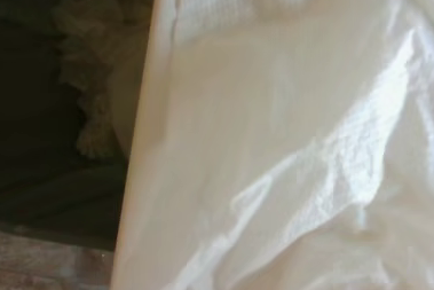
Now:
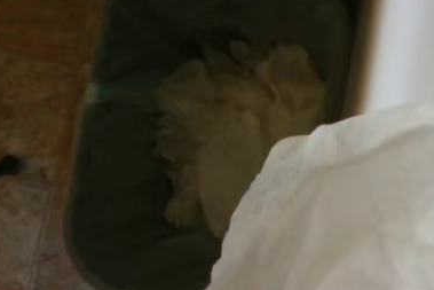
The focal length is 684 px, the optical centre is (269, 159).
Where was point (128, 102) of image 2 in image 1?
[18, 20]
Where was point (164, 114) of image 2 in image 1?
[66, 36]
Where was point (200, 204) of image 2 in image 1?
[115, 134]
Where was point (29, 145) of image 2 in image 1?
out of view
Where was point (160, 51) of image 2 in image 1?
out of view
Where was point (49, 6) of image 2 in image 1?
out of view
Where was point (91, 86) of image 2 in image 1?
out of view
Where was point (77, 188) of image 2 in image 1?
out of view
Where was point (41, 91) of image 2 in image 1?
out of view
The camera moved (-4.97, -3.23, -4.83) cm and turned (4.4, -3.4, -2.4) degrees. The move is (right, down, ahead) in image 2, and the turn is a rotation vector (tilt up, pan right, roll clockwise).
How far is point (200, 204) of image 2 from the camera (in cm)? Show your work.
In image 1: (115, 134)
Lens distortion: small
Without the rotation = (115, 134) rotated by (-4.4, 3.4, 2.4) degrees = (157, 181)
Shift in x = 157 - 200 = -43 px
Pixels from centre = 157 - 269 = -112 px
Depth = (focal length × move right - pixels from centre × move ahead) / shift = (684 × (-4.97) - (-112) × (-4.83)) / (-43) = (-3399.48 - 540.96) / (-43) = -3940.44 / (-43) = 91.6 cm
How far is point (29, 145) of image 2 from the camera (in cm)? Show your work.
In image 1: out of view, so can't triangulate
Depth ≈ 112.4 cm
